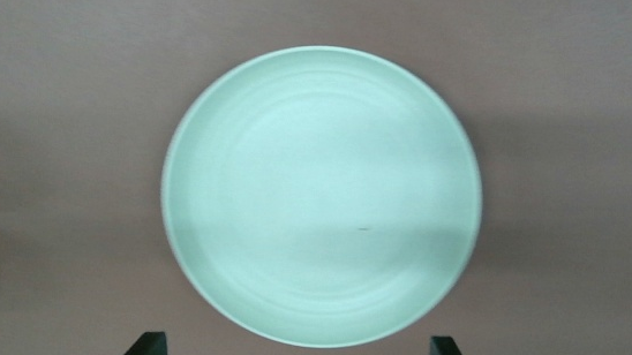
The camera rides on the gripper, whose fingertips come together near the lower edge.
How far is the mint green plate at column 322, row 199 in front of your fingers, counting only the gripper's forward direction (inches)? 7.1
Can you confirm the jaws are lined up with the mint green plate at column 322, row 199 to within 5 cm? Yes.
